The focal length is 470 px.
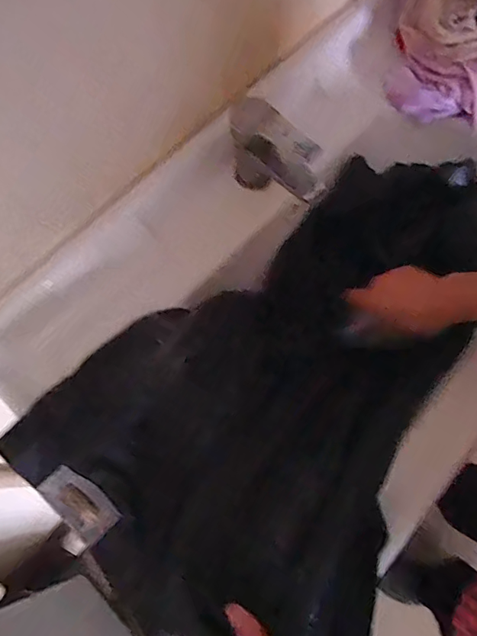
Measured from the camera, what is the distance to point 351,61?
2.060 feet

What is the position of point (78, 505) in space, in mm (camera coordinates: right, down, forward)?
(-141, 168, 435)

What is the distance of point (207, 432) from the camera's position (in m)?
0.476

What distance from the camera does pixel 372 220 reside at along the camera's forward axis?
610mm

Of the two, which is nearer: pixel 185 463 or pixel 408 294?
pixel 185 463

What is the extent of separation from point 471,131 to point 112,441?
57.1 centimetres

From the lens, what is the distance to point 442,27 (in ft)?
1.788

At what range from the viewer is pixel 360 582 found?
1.293 ft

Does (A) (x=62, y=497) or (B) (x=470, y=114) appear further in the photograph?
(B) (x=470, y=114)

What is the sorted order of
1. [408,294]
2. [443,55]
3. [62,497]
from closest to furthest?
[62,497], [408,294], [443,55]

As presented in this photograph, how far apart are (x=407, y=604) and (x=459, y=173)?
86.8 centimetres

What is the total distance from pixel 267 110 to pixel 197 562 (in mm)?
434

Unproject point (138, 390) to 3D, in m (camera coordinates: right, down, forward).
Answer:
(-0.098, 0.071, 0.479)

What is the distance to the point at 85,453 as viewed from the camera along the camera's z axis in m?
0.434

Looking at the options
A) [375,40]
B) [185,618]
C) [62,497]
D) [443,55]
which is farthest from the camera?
[375,40]

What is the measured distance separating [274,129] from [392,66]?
0.254 m

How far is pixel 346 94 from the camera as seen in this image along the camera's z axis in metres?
0.623

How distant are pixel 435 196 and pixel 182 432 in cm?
41.6

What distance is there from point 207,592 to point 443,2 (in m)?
0.666

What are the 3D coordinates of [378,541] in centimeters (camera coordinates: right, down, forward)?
(12.5, 19.7, 41.4)

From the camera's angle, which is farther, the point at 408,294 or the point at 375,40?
the point at 375,40

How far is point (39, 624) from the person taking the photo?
2.408 feet

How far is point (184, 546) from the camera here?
1.326 ft
